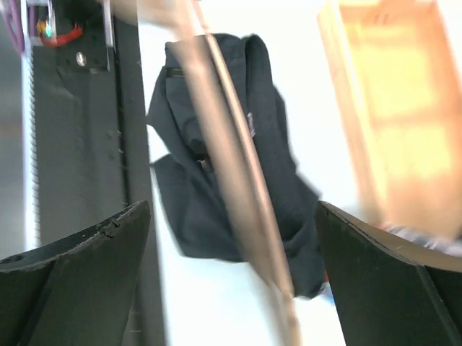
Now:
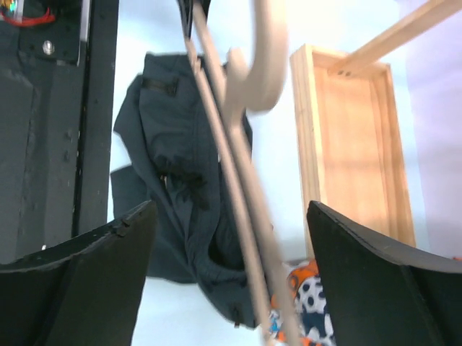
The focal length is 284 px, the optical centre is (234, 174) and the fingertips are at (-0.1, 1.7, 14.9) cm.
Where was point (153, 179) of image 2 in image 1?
[190, 164]
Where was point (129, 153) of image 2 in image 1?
[165, 142]
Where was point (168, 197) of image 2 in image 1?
[207, 179]
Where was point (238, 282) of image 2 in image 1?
[291, 251]
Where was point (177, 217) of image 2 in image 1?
[218, 197]
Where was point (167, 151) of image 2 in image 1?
[199, 134]
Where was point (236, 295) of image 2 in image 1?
[291, 265]
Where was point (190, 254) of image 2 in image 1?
[235, 232]
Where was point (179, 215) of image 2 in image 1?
[220, 195]
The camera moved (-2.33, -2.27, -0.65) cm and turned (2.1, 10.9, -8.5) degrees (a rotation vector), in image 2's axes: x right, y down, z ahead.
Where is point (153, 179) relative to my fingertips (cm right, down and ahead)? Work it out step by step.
In image 1: (190, 164)
Lens distortion: small
With the camera's turn undone = (190, 164) rotated by (-2.1, -10.9, 8.5) degrees = (134, 163)
Parallax in x = 134 - 153 = -19 px
Pixels from centre = 134 - 234 = -100 px
Depth = (focal length · move right - pixels from centre · move ahead) / parallax = (284 · (-2.33) - (-100) · (-0.65)) / (-19) = (-661.72 - 65) / (-19) = -726.72 / (-19) = 38.2 cm
Right of the camera = (x - centre x) · depth / focal length = (153 - 234) · 38.2 / 284 = -10.9 cm
Down from the camera = (y - centre y) · depth / focal length = (179 - 174) · 38.2 / 284 = 0.7 cm
From the fingertips = (right, down, depth) - fingertips = (-10.9, 0.7, 38.2) - (-0.1, 1.7, 14.9) = (-10.8, -1.0, 23.3) cm
Is that point where the fingertips would close? no
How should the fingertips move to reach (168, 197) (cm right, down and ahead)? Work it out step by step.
In image 1: (207, 179)
Lens distortion: small
With the camera's turn undone = (207, 179) rotated by (-2.1, -10.9, 8.5) degrees = (150, 181)
Parallax in x = 150 - 168 = -18 px
Pixels from centre = 150 - 234 = -84 px
Depth = (focal length · move right - pixels from centre · move ahead) / parallax = (284 · (-2.33) - (-84) · (-0.65)) / (-18) = (-661.72 - 54.6) / (-18) = -716.32 / (-18) = 39.8 cm
Right of the camera = (x - centre x) · depth / focal length = (168 - 234) · 39.8 / 284 = -9.2 cm
Down from the camera = (y - centre y) · depth / focal length = (197 - 174) · 39.8 / 284 = 3.2 cm
From the fingertips = (right, down, depth) - fingertips = (-9.2, 3.2, 39.8) - (-0.1, 1.7, 14.9) = (-9.1, 1.5, 24.9) cm
Is that point where the fingertips would close? no
